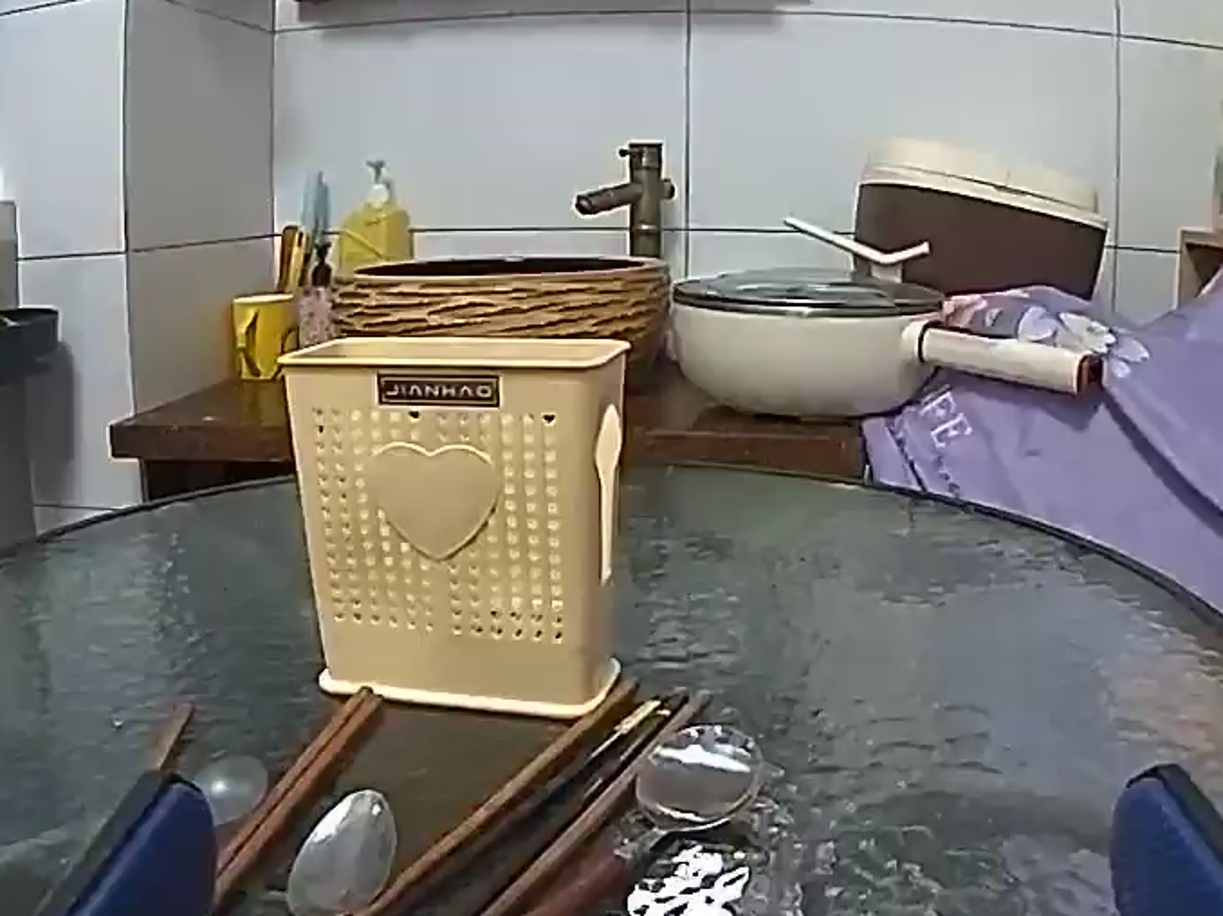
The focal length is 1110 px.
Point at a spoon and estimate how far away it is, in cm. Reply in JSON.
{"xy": [341, 870], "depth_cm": 32.9}
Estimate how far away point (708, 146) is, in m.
1.446
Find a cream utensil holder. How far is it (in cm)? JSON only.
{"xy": [451, 464], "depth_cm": 45.2}
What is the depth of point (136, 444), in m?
1.104
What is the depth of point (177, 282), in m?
1.244
